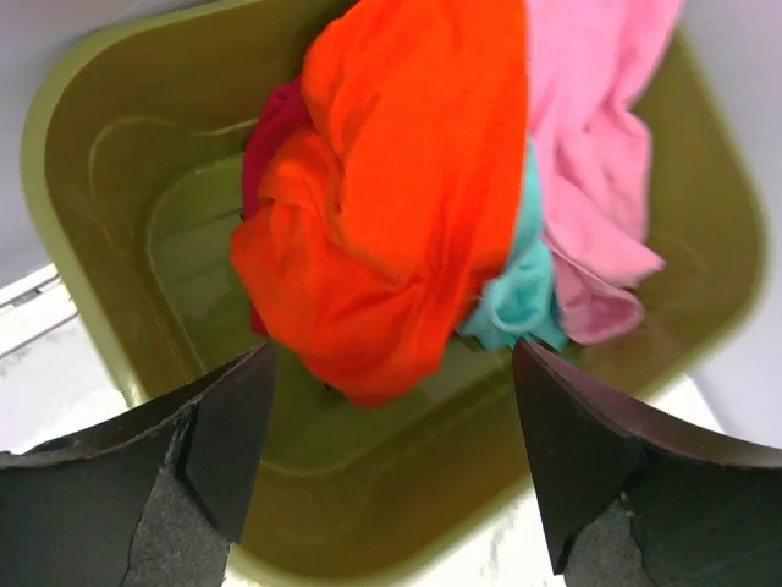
### Along the approach vector, what's the offset from the TCP to the orange cloth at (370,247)?
Options: 5.3 cm | 49.5 cm | 23.6 cm | 11.2 cm
11.2 cm

### Sideways adjustment for the orange cloth in centimetres?
1.3 cm to the left.

